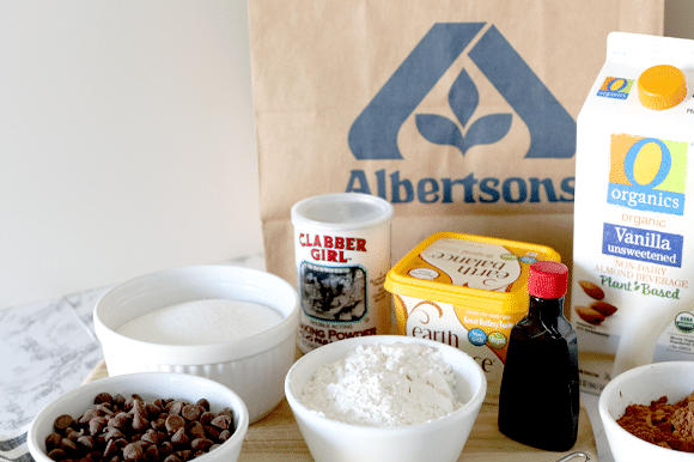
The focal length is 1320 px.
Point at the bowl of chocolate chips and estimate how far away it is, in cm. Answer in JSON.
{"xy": [140, 451], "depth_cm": 73.3}
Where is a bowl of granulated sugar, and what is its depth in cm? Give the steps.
Pixel: (204, 329)
Edges: (93, 312), (294, 341)
Size in the image = sqrt((294 - 93)^2 + (341 - 312)^2) = 203 px
True size ≈ 13.5 cm
Depth = focal length * true size / size in the image = 1320 * 13.5 / 203 = 87.8 cm
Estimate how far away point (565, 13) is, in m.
0.918
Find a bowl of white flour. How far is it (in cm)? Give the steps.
Pixel: (385, 407)
Edges: (292, 409), (481, 405)
Size in the image = sqrt((481 - 292)^2 + (409 - 405)^2) = 189 px
True size ≈ 11.3 cm
Depth = focal length * true size / size in the image = 1320 * 11.3 / 189 = 78.9 cm
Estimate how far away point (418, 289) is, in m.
0.865
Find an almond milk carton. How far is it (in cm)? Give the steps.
Pixel: (664, 205)
Edges: (646, 363), (682, 40)
Size in the image = sqrt((682 - 646)^2 + (363 - 40)^2) = 325 px
True size ≈ 20.8 cm
Depth = focal length * true size / size in the image = 1320 * 20.8 / 325 = 84.5 cm
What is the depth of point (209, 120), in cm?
108.2
